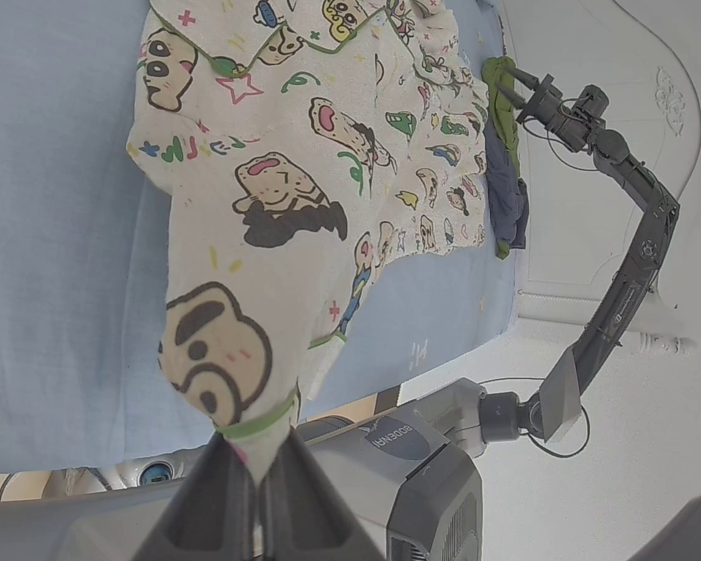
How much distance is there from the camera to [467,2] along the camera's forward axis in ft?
2.111

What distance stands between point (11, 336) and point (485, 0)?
1175mm

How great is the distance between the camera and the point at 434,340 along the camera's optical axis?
1.477 feet

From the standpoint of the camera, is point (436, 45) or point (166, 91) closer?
point (166, 91)

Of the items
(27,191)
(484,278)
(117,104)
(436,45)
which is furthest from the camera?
(484,278)

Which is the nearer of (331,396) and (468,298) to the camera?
(331,396)

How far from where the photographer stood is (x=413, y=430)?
0.344 metres

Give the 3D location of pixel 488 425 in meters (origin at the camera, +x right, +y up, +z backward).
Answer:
(0.243, -0.241, -0.532)

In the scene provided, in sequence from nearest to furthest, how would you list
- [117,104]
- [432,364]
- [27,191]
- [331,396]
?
[27,191] < [117,104] < [331,396] < [432,364]

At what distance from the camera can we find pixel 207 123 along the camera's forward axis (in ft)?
0.450

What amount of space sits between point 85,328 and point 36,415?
47 mm

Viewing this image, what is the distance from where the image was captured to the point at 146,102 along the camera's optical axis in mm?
110

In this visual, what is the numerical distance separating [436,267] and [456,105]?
0.845 ft

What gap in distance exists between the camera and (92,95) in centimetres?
9.7

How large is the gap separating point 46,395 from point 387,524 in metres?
0.241

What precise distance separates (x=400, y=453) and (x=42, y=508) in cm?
28.0

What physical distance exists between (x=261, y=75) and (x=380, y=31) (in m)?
0.146

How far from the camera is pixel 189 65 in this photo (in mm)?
127

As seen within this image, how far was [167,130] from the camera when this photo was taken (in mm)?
117

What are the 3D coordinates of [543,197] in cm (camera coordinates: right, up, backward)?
(63.4, 24.9, -99.7)

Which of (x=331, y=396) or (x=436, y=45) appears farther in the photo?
(x=436, y=45)

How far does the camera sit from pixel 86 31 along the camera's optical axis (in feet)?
0.287

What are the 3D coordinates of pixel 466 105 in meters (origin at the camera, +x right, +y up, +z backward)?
(0.202, 0.274, -0.490)
